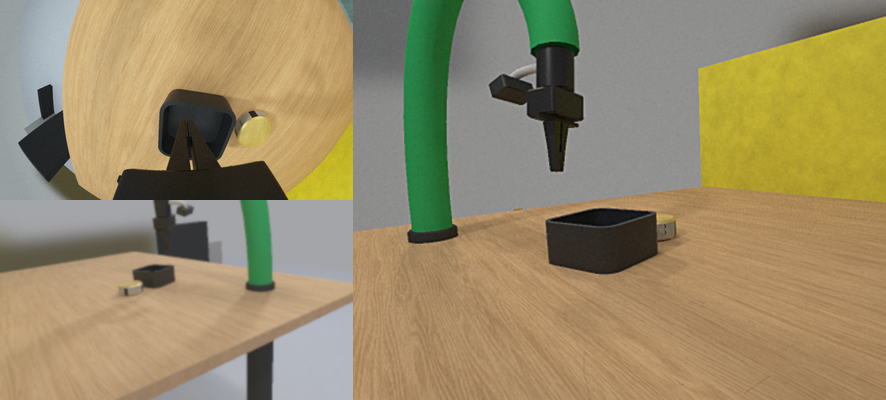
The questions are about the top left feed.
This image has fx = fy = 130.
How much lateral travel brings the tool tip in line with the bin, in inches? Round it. Right by 2 in.
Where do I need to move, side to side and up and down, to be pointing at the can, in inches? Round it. Right by 6 in / down by 2 in.
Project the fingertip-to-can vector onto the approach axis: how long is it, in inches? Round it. 3 in.
